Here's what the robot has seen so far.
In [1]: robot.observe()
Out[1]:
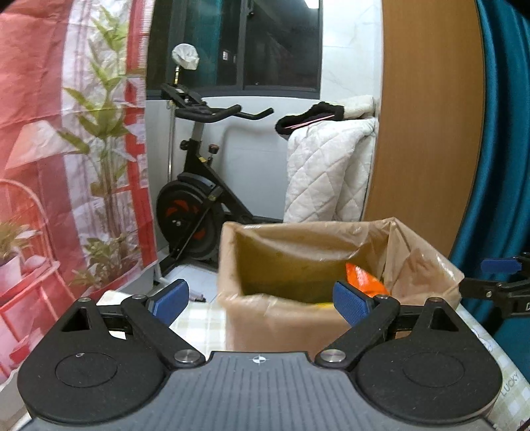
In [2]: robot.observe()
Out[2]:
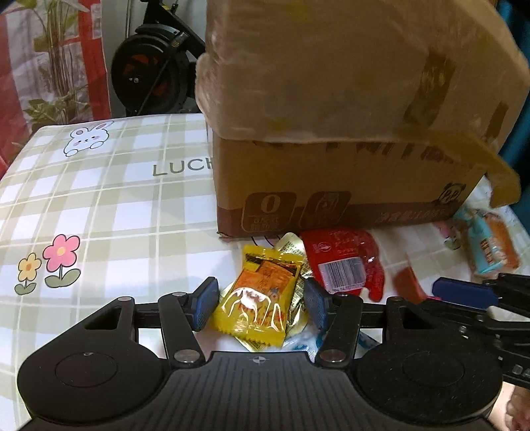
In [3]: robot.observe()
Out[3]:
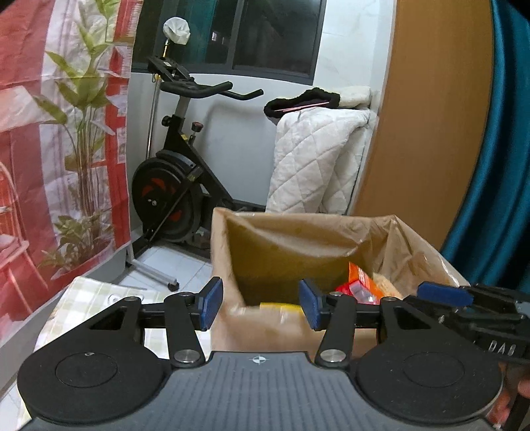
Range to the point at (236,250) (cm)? 34.4
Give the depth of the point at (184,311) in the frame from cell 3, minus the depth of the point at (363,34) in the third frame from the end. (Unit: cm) -92.9
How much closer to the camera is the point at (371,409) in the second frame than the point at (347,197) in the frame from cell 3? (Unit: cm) 72.2
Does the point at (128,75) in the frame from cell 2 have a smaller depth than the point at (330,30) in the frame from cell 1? yes
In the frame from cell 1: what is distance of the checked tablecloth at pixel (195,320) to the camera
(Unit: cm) 42.2
